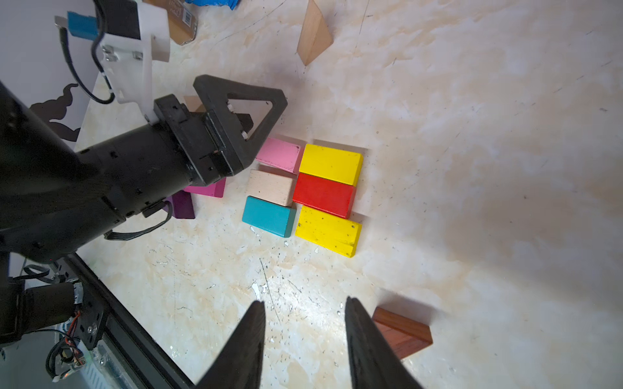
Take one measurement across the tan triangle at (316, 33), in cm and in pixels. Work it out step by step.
Physical span: about 3.7 cm
Edge pixels: (301, 30), (332, 38)
Apparent span = sqrt((332 - 301)^2 + (38 - 30)^2) = 32 px
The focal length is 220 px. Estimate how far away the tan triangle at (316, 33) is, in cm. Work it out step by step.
Distance from the camera = focal length * physical span / apparent span = 220 * 3.7 / 32 = 25.4 cm
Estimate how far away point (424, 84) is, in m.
0.21
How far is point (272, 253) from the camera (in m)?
0.25
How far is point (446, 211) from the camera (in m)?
0.19
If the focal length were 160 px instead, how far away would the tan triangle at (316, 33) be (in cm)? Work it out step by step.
Distance from the camera = focal length * physical span / apparent span = 160 * 3.7 / 32 = 18.5 cm
